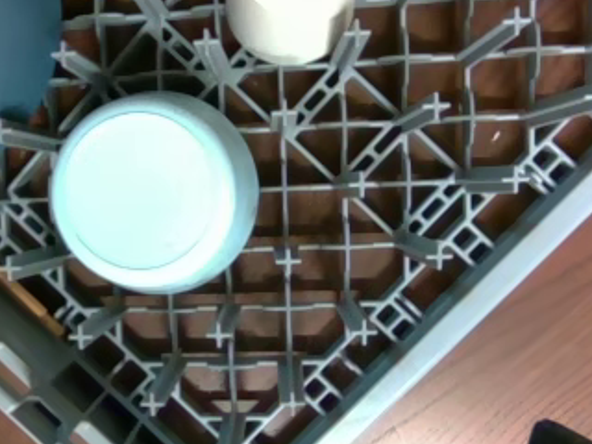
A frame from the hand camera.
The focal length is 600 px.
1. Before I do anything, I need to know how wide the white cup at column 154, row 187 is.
10.9 centimeters
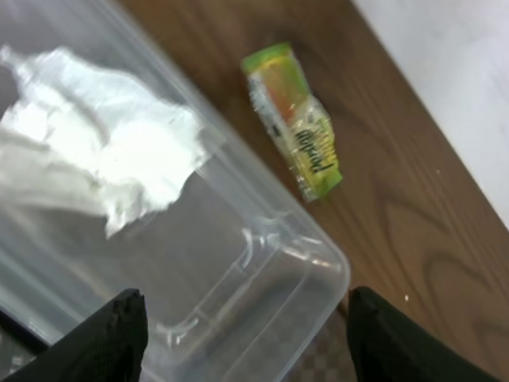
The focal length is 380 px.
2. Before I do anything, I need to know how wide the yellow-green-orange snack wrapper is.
5.2 centimeters
